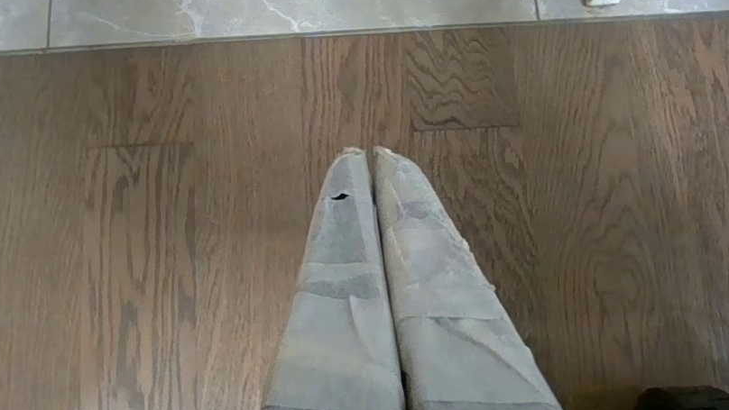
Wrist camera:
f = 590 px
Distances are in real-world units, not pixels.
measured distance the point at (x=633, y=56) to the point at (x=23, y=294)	77.1 cm
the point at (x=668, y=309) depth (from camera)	68.0 cm
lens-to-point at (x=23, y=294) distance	63.0 cm
